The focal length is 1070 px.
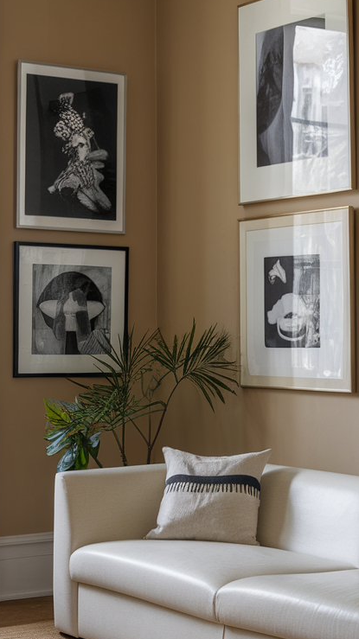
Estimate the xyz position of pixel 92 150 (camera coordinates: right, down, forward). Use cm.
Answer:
(-46, -89, 565)

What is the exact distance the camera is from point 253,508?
14.4ft

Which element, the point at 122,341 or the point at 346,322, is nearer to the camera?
the point at 346,322

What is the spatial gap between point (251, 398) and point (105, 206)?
52.0 inches

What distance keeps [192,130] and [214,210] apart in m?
0.48

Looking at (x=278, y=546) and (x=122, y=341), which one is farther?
(x=122, y=341)

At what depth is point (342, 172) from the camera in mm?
4661

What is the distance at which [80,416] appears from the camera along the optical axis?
16.9 ft

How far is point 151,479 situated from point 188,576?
937 mm

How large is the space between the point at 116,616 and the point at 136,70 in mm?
3025

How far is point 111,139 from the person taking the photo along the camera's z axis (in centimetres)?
572

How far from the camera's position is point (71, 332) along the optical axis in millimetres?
5568

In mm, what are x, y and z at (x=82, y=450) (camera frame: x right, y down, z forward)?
(-465, 628, 5140)

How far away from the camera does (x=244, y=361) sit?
523 centimetres

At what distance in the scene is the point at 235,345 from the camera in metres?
5.30

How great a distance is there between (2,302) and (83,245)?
556 mm

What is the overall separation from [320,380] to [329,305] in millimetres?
335

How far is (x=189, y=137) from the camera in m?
5.70

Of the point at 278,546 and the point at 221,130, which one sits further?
the point at 221,130

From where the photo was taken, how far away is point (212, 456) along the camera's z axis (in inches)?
197

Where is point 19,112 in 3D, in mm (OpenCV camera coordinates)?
(-808, -1043, 5420)
